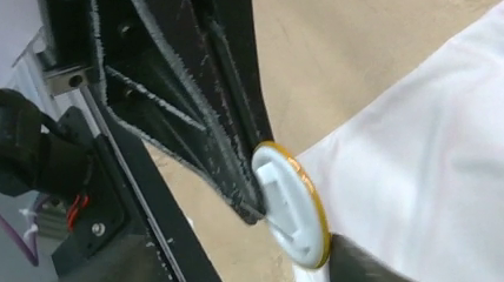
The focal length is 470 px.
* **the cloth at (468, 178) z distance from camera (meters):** 0.306
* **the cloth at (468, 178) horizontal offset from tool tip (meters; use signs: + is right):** 0.153
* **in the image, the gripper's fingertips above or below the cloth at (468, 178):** below
